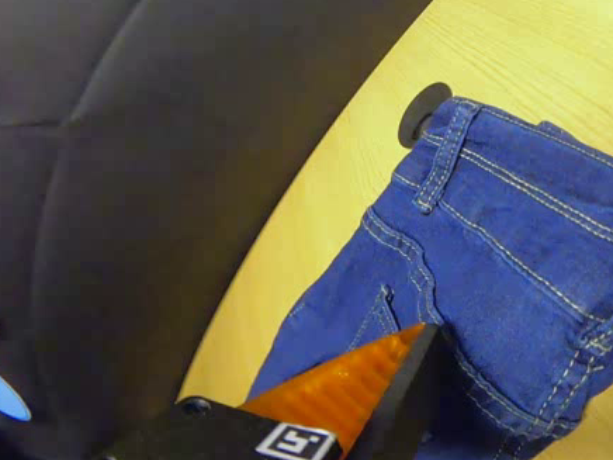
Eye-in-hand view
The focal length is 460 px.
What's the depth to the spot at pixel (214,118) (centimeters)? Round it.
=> 47
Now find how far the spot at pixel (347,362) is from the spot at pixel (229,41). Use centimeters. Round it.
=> 38
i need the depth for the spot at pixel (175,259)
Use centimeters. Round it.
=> 59
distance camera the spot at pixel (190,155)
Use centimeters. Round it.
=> 49
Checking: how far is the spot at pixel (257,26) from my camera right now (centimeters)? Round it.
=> 41
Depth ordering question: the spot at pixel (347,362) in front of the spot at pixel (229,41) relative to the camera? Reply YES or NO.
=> YES
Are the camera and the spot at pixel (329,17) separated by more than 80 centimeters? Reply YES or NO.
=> NO
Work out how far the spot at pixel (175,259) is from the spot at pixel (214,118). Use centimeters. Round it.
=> 23
